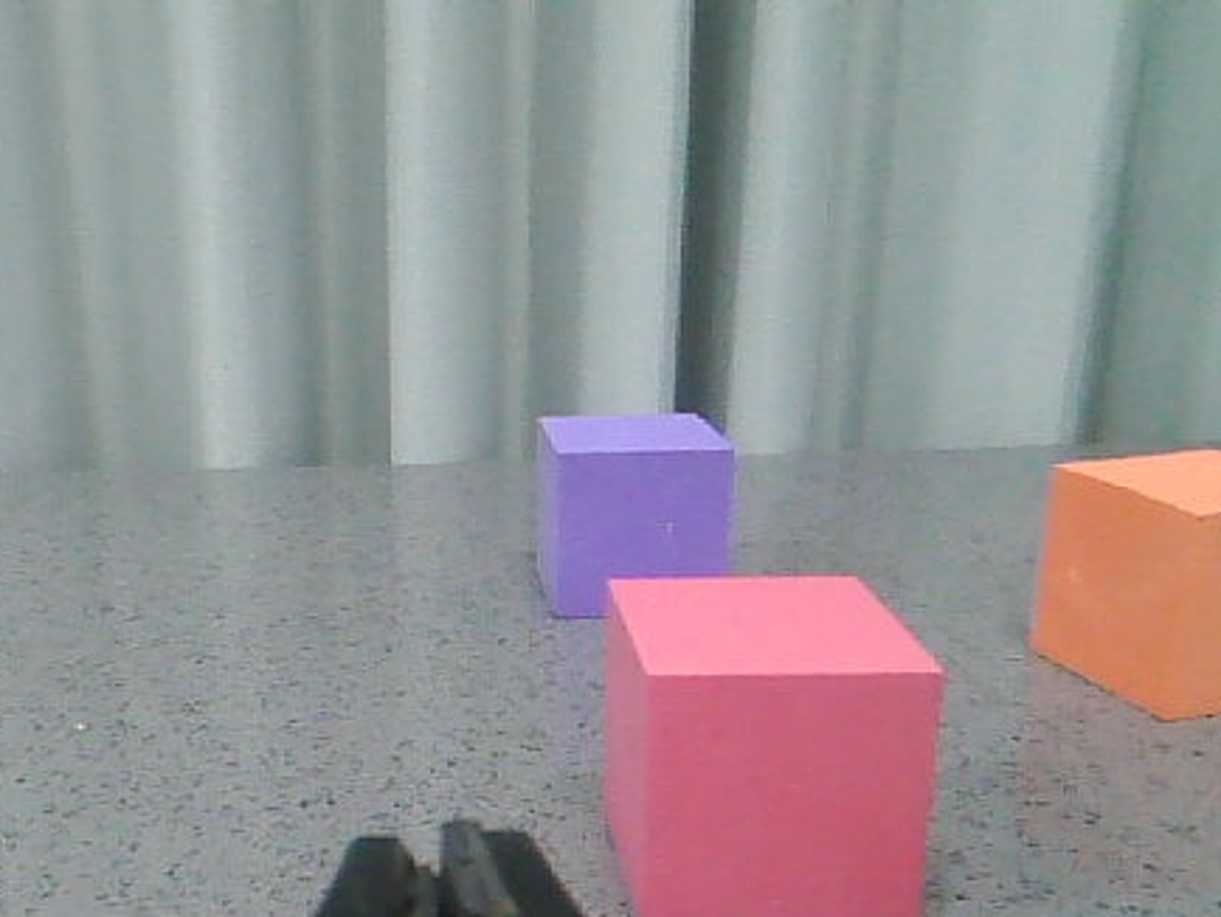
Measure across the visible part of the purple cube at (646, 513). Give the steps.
Physical size: about 6.4 cm
Edges: (540, 516), (728, 512)
Size in the image = sqrt((728 - 540)^2 + (516 - 512)^2) = 188 px
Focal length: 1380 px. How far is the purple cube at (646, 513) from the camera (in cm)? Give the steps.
Distance = focal length * physical size / size in the image = 1380 * 6.4 / 188 = 47.0 cm
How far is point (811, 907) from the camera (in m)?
0.294
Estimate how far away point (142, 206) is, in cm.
66.2
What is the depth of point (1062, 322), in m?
0.693
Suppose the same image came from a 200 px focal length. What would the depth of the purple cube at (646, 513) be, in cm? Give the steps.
Distance = focal length * physical size / size in the image = 200 * 6.4 / 188 = 6.8 cm
